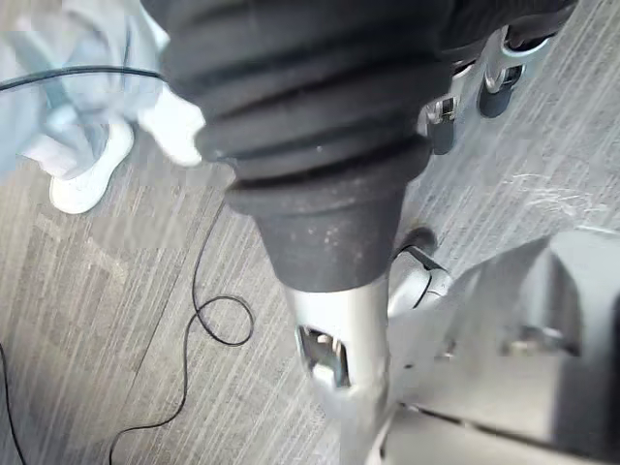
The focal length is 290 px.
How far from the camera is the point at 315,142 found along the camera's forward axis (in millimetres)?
64

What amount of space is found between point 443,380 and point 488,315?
0.111 feet

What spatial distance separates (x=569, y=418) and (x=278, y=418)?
0.72 metres

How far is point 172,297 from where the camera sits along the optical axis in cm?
69.9

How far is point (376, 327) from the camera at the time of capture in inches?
3.54

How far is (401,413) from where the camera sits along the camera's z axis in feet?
0.39

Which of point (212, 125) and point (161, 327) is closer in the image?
point (212, 125)

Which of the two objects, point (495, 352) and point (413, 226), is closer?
point (495, 352)

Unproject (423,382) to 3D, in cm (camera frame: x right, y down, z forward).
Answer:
(5.1, 5.8, 12.3)

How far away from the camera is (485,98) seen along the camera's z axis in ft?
1.54

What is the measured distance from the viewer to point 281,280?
10.5 cm

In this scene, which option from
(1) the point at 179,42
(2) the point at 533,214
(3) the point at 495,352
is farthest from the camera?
(2) the point at 533,214

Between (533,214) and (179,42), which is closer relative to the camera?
(179,42)

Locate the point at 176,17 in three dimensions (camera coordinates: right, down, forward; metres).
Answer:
(-0.026, -0.048, 0.062)

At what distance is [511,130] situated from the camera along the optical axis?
1.772 ft

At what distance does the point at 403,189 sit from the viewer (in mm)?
80

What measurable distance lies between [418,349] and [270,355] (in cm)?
58.9

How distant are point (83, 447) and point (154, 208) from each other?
0.67 meters

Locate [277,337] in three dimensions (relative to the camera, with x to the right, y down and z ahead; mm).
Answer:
(-57, 214, 676)

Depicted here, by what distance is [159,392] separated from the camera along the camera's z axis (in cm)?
73.0

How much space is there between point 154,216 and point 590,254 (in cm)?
72.9

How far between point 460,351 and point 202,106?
129mm

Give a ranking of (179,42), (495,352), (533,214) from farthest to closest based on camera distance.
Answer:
(533,214) → (495,352) → (179,42)
